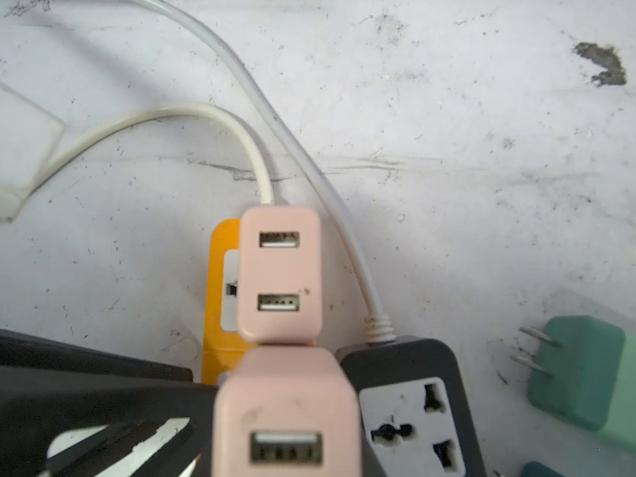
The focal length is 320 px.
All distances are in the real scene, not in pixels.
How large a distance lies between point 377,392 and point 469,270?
81 millimetres

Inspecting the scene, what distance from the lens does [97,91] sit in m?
0.201

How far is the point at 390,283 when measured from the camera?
174mm

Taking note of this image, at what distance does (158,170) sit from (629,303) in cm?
25.6

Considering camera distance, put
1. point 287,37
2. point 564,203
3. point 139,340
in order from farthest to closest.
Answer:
point 287,37
point 564,203
point 139,340

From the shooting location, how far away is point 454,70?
0.677ft

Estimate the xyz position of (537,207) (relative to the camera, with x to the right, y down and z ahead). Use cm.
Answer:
(11.4, -1.5, 18.6)

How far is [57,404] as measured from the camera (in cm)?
7.5

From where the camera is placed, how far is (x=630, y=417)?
136mm

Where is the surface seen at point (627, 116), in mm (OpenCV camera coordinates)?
(168, -62, 200)

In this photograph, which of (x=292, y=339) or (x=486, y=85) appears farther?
(x=486, y=85)

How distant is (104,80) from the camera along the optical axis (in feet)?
0.668

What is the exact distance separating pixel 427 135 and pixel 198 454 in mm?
183

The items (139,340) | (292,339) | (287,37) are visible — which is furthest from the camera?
(287,37)

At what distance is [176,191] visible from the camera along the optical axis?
0.605 feet

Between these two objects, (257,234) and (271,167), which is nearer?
(257,234)

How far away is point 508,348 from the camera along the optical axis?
0.549 ft

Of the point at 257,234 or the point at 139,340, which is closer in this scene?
the point at 257,234

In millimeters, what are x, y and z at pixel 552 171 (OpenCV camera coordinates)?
(124, -33, 191)

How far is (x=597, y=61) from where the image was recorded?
208mm

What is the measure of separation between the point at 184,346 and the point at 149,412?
6.5 centimetres

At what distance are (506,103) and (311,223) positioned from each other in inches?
6.41

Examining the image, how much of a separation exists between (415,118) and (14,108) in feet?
0.601
